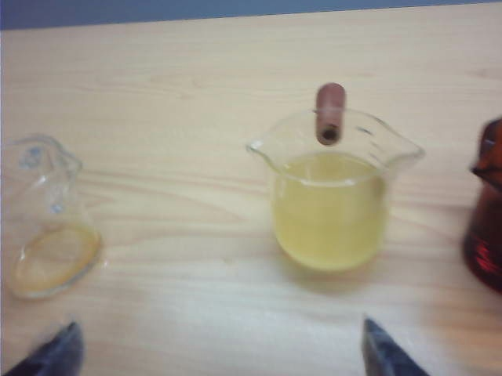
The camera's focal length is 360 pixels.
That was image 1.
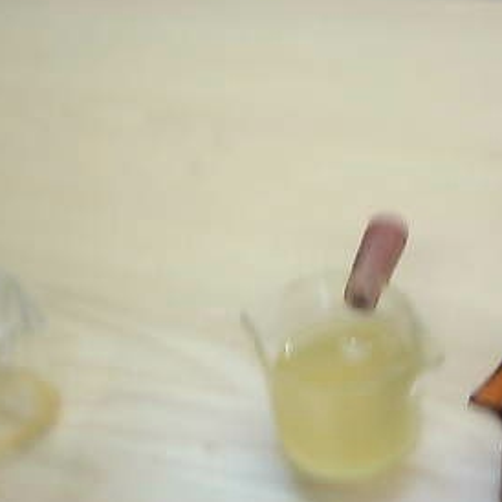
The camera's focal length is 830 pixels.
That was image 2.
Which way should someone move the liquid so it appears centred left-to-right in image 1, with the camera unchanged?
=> Right.
